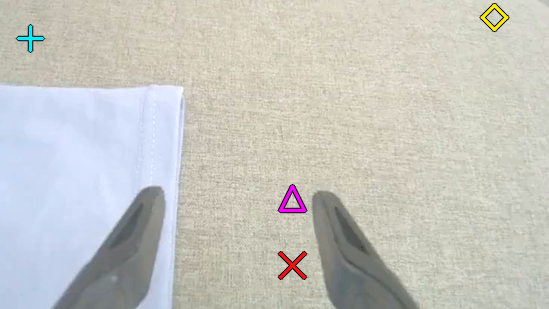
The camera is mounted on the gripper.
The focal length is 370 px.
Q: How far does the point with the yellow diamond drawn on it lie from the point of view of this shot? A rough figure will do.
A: about 297 mm
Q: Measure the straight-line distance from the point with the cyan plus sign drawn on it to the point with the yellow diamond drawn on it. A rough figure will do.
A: about 319 mm
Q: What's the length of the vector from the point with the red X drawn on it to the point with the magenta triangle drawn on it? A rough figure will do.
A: about 32 mm
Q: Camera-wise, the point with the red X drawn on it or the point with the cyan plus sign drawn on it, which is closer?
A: the point with the red X drawn on it
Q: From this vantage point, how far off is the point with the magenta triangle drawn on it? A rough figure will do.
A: about 187 mm
